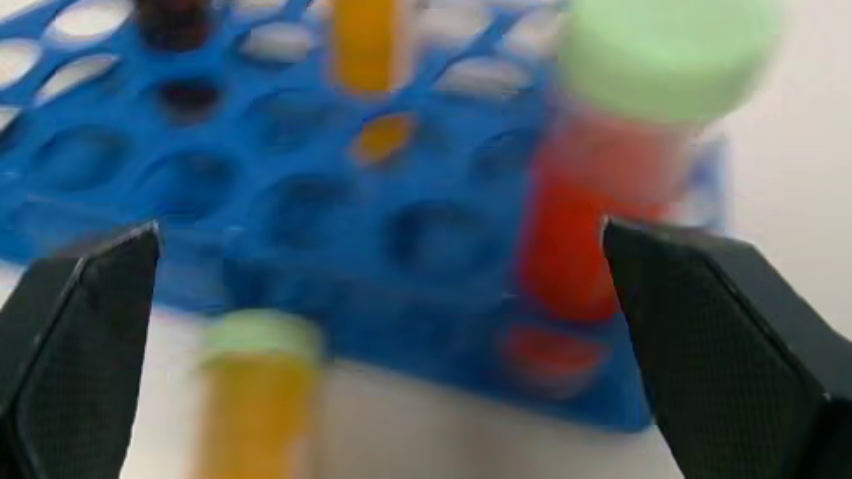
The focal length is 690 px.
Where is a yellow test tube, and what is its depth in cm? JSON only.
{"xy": [255, 465], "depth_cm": 15.6}
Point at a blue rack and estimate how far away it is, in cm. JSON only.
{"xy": [223, 141], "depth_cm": 21.5}
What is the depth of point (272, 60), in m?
0.247
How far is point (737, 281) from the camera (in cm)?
7.5
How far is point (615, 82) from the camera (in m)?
0.116
